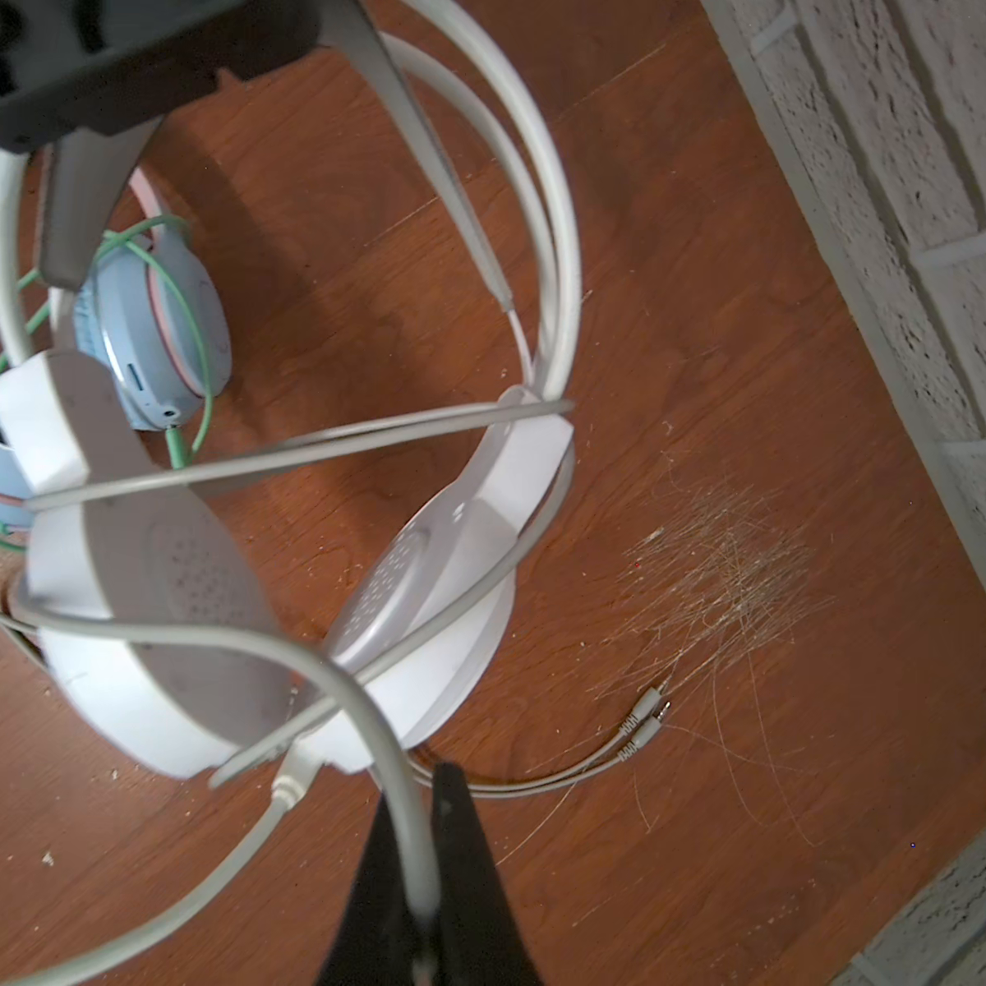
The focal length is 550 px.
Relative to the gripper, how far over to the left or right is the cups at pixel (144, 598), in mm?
left by 76 millimetres
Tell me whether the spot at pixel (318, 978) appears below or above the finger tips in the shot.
below
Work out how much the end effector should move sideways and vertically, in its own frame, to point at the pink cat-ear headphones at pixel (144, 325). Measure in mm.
left by 114 millimetres / up by 37 millimetres
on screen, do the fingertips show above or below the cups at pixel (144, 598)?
below
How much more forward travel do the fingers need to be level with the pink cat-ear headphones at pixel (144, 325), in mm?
176 millimetres
